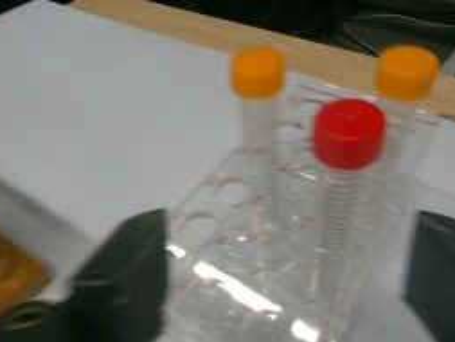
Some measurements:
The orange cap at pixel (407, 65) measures 2 centimeters across.
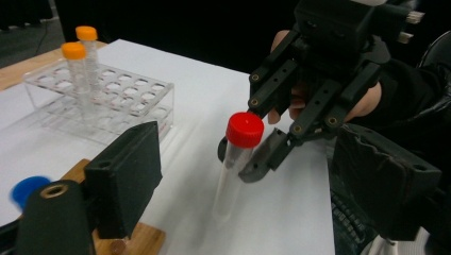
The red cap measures 2 centimeters across.
